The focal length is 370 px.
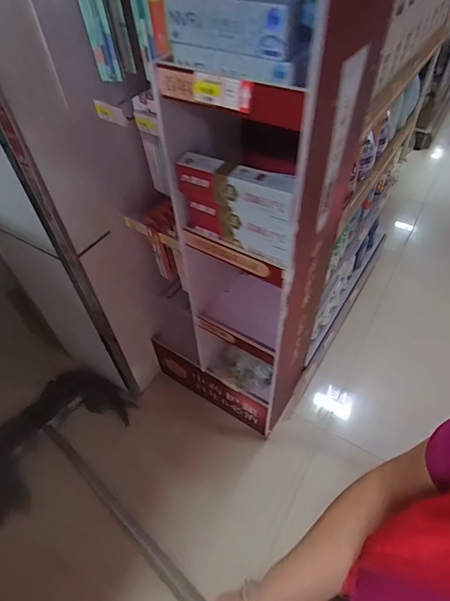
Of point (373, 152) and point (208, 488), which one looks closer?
point (373, 152)

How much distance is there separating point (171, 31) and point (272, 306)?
67.1 centimetres

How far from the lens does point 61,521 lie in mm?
1149

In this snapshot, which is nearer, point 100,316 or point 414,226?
point 100,316

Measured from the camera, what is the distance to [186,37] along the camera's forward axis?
0.50 meters

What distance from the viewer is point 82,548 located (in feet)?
3.64

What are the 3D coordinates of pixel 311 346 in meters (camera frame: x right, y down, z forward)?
(0.351, 0.187, 1.484)

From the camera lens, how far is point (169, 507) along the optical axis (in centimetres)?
127.7

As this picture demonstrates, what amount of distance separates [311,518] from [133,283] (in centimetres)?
99.8

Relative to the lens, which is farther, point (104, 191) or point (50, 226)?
point (104, 191)

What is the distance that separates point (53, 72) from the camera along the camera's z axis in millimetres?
670

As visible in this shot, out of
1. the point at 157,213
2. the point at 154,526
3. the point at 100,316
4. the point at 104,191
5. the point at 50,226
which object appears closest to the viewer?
the point at 50,226

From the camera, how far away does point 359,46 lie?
54.2cm

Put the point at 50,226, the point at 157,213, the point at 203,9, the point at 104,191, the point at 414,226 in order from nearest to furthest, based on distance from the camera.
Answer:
the point at 203,9
the point at 50,226
the point at 104,191
the point at 157,213
the point at 414,226

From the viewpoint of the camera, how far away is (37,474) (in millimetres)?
1259

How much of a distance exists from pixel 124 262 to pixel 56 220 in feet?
0.93

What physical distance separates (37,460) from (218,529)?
683 millimetres

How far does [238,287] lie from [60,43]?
64.8 centimetres

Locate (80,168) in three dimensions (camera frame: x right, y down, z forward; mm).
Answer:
(-329, -302, 836)

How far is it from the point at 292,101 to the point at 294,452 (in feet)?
3.92

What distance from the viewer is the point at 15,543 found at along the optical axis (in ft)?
3.69

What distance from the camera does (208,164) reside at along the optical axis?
0.66m

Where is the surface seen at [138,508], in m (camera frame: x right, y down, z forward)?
(-0.298, 0.717, 1.266)
